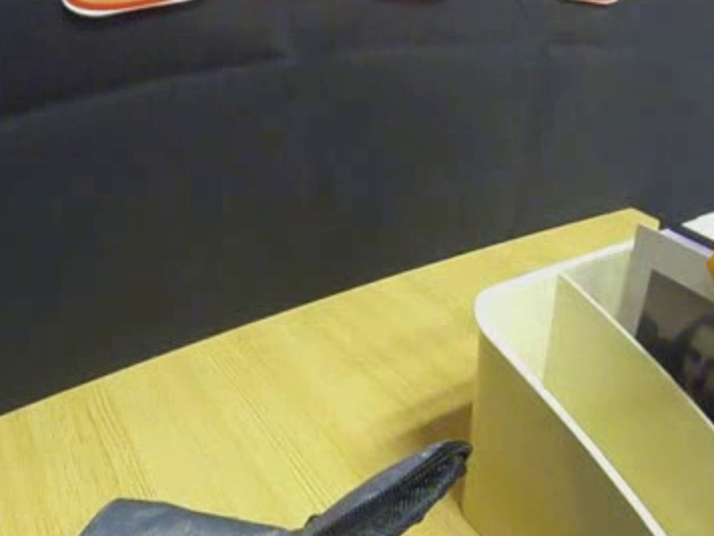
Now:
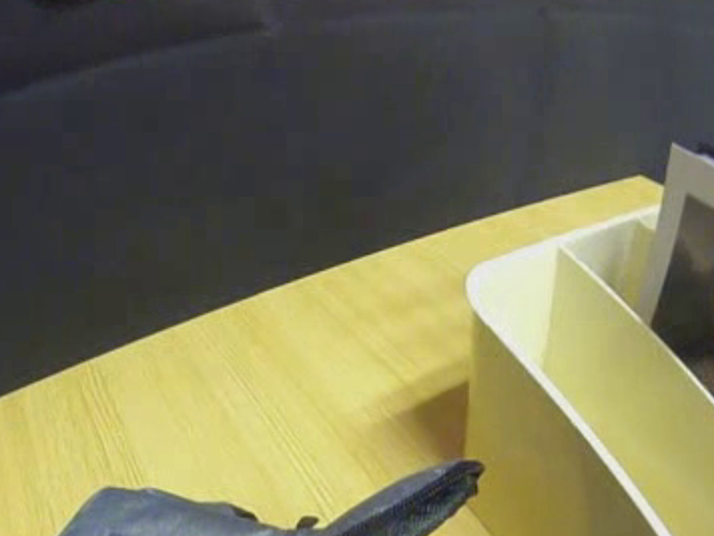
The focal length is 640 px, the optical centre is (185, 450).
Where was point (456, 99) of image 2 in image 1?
[459, 132]
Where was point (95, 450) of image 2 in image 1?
[103, 467]
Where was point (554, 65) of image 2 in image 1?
[553, 99]
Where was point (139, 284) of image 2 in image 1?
[149, 304]
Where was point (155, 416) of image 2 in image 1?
[162, 434]
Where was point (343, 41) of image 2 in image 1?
[356, 73]
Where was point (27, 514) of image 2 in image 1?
[35, 528]
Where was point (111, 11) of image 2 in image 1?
[139, 34]
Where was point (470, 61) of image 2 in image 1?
[473, 95]
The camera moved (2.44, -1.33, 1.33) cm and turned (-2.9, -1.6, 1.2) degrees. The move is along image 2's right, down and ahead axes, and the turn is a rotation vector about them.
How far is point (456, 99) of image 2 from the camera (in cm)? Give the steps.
Same point in image 1: (459, 132)
Lens distortion: too large to triangulate
Depth by eye ≈ 57.7 cm
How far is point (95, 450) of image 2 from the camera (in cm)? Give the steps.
Same point in image 1: (103, 467)
Lens distortion: small
Without the rotation = (103, 467) rotated by (2.9, 1.6, -1.2) degrees = (121, 436)
Disparity in x = 121 - 95 = 26 px
Pixels from centre = 121 - 185 = -64 px
Depth = (focal length · move right - pixels from centre · move ahead) / disparity = (640 · 2.44 - (-64) · 1.33) / 26 = (1561.6 - (-85.12)) / 26 = 1646.72 / 26 = 63.3 cm
